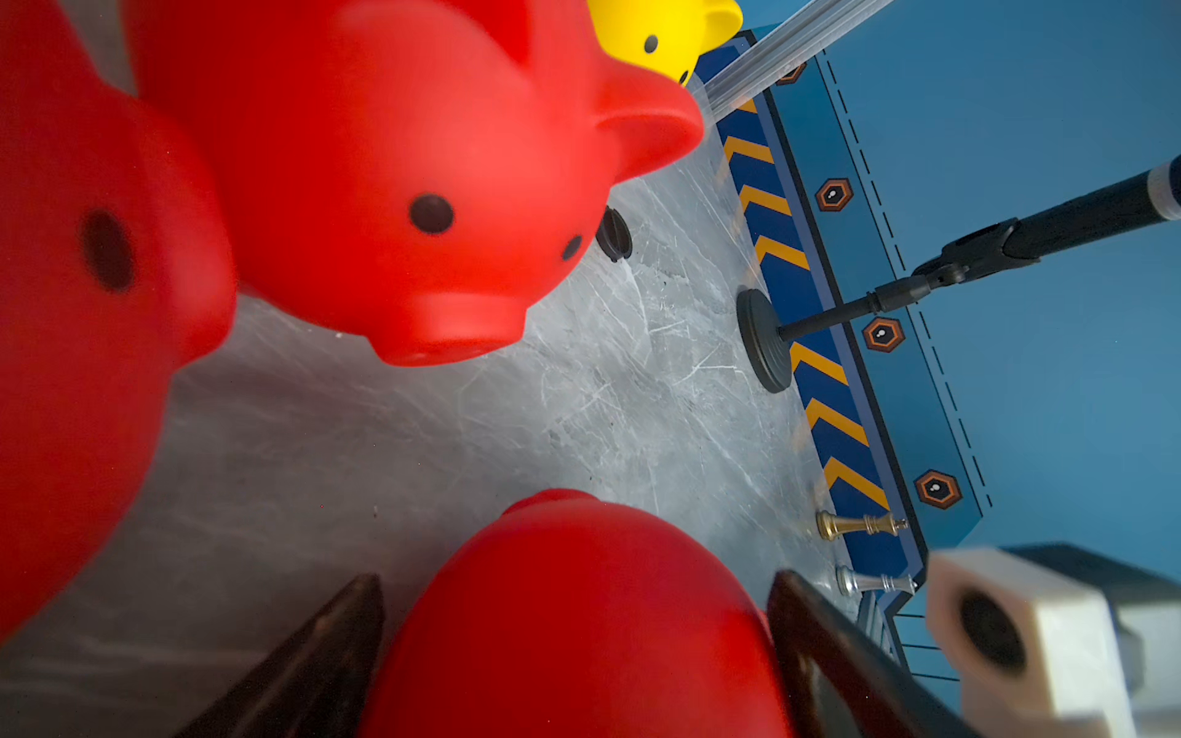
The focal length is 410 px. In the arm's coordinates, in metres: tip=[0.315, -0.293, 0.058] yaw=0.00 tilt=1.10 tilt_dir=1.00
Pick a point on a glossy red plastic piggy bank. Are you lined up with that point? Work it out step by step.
Glossy red plastic piggy bank: at (584, 626)
Spot straight below the gripper: (578, 596)
Error right in the image ≈ -0.016 m
Error up in the image ≈ -0.002 m
Image right, in the arm's axes = (cos(yaw), sin(yaw)) = (cos(0.00), sin(0.00)) = (1.000, 0.000)
Image up, in the arm's axes = (-sin(yaw), cos(yaw)) = (0.000, 1.000)
Move = error right × image right + error up × image up = -0.016 × (1.000, 0.000) + (-0.002) × (0.000, 1.000) = (-0.016, -0.002) m
Goal = tip + move = (0.315, -0.293) + (-0.016, -0.002) = (0.299, -0.295) m
Distance to move = √((-0.016)² + (-0.002)²) = 0.016 m
Lined up (within 0.02 m)? 0.016 < 0.02, so yes
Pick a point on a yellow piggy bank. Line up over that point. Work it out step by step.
Yellow piggy bank: at (658, 34)
Spot straight below the gripper: (578, 596)
Error right in the image ≈ 0.050 m
Error up in the image ≈ 0.233 m
Image right, in the arm's axes = (cos(yaw), sin(yaw)) = (cos(0.00), sin(0.00)) = (1.000, 0.000)
Image up, in the arm's axes = (-sin(yaw), cos(yaw)) = (0.000, 1.000)
Move = error right × image right + error up × image up = 0.050 × (1.000, 0.000) + 0.233 × (0.000, 1.000) = (0.050, 0.233) m
Goal = tip + move = (0.315, -0.293) + (0.050, 0.233) = (0.365, -0.060) m
Distance to move = √(0.050² + 0.233²) = 0.238 m
Lined up to begin with (within 0.02 m)? 0.238 ≥ 0.02, so no
